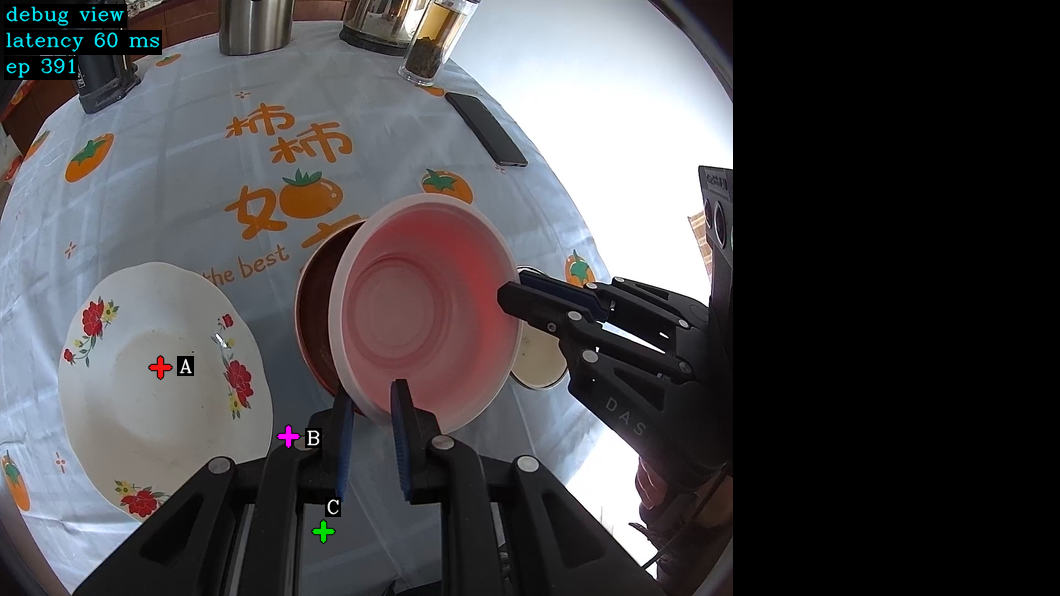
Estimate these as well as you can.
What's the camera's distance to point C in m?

0.168

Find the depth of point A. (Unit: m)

0.156

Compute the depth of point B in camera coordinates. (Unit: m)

0.182

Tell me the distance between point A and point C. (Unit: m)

0.172

